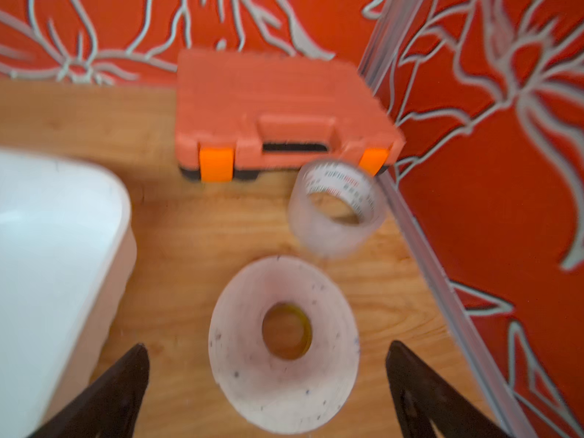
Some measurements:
Does the TCP fall short of the white tape roll @ (287,395) after 0.06 metres along its heading? No
Find the gripper displacement, left-right and up-down in the camera view, that aligns it with the white tape roll @ (287,395). Measure in meters. No need to be exact. Right 0.01 metres, then down 0.11 metres
Euclidean distance, fingertips → the white plastic tub @ (30,248), in meters? No need to be exact. Approx. 0.23 metres
